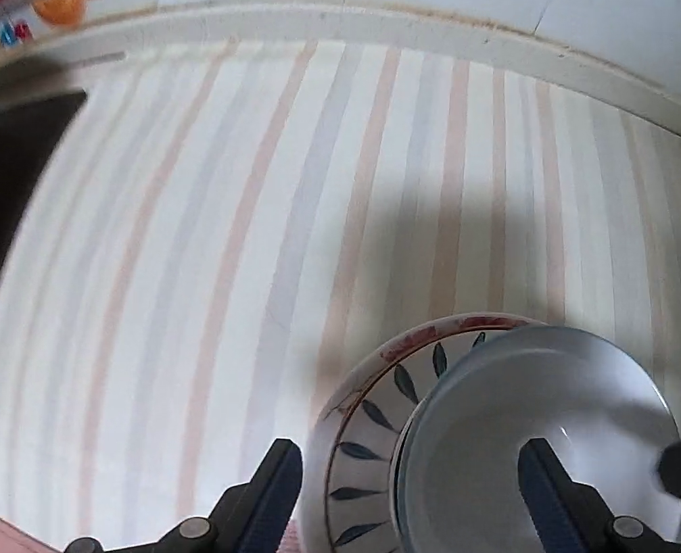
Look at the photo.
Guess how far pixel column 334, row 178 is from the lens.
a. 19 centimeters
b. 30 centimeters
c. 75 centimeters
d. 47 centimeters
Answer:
b
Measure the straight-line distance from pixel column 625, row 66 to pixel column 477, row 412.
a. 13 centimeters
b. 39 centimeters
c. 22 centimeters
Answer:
b
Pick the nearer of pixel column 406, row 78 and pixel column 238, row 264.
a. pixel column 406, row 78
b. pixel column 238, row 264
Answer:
b
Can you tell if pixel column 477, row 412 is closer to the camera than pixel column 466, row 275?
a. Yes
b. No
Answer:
a
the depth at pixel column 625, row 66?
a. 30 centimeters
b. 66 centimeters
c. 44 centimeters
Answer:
a
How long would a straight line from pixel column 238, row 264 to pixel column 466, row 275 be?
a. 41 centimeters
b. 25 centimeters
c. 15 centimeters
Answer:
c
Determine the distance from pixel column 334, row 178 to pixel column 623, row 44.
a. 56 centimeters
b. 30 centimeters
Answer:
b
